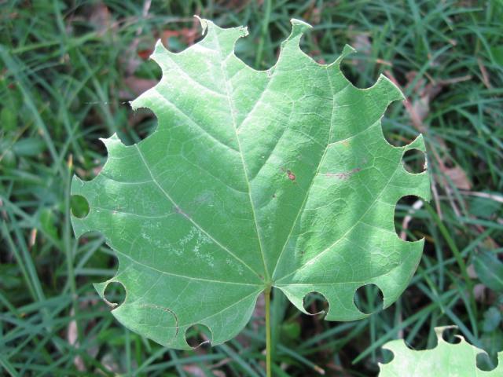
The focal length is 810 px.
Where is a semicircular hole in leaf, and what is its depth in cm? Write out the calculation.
Position in the image: (409, 218)
Edge pixels: (408, 195), (410, 241)
Span in pixels = sqrt((410 - 408)^2 + (241 - 195)^2) = 46 px
Real span: about 1.3 cm
Distance = focal length * real span / span in pixels = 810 * 1.3 / 46 = 22.9 cm
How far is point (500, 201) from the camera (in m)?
0.23
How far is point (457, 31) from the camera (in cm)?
24.8
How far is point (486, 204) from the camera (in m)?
0.23
